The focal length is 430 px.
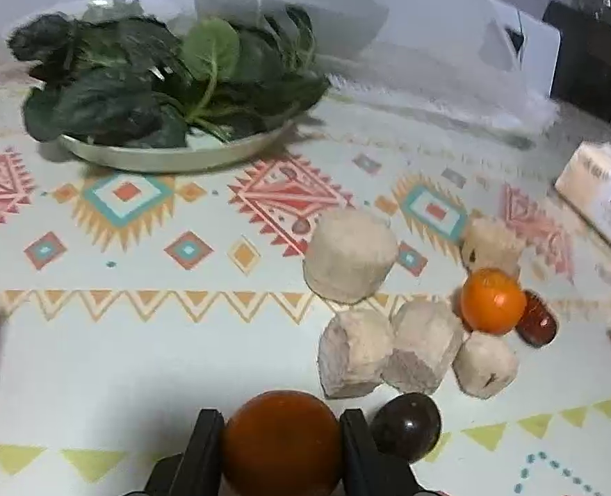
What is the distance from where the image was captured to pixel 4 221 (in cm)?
18.5

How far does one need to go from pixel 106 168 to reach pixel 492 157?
12.34 inches

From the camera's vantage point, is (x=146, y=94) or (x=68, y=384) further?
(x=146, y=94)

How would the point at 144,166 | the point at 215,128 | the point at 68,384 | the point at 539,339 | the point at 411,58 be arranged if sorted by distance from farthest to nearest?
the point at 411,58, the point at 215,128, the point at 144,166, the point at 539,339, the point at 68,384

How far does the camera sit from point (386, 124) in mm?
345

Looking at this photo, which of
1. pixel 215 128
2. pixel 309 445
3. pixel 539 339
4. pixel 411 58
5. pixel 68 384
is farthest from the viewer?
pixel 411 58

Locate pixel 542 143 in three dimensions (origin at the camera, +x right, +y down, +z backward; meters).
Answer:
(0.275, -0.131, -0.436)

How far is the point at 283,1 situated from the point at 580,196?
0.949ft

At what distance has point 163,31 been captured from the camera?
0.23 m

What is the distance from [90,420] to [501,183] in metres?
0.33

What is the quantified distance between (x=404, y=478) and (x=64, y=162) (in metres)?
0.24

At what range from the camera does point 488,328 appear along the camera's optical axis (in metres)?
0.18

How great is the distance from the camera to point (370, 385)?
14.6cm

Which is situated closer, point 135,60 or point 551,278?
point 135,60

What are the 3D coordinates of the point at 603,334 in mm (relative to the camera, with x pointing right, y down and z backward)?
(193, 47, -223)

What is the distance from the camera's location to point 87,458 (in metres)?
0.12

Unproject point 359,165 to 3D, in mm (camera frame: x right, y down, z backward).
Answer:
(36, -56, -283)

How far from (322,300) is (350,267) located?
2.5 cm

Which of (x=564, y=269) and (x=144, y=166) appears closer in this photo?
(x=144, y=166)

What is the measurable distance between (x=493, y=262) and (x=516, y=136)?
0.27 meters

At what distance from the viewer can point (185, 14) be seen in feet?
1.22

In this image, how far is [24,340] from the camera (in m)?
0.14

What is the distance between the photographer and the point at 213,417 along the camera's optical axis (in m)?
0.11
